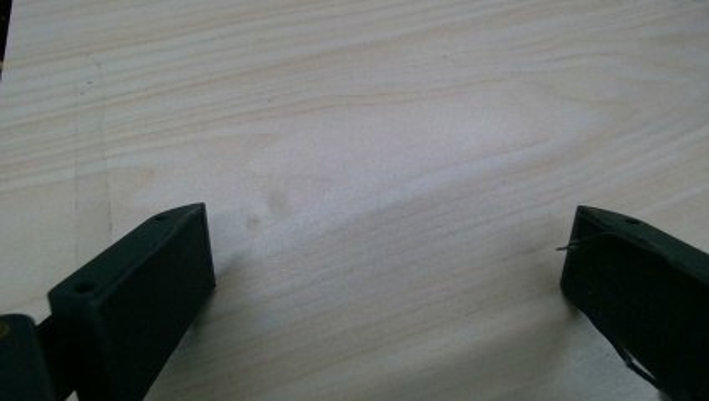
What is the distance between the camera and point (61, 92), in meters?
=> From the lens, point (61, 92) is about 0.136 m away.
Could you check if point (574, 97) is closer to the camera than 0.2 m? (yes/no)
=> Yes.
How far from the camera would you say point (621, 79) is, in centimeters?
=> Along the camera's viewing axis, point (621, 79) is 13.5 cm out.
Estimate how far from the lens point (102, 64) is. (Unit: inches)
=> From where the picture was taken, point (102, 64) is about 5.6 in away.
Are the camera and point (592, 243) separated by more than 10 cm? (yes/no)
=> No.
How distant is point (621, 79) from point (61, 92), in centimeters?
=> From point (61, 92) to point (621, 79) it is 21.1 cm.
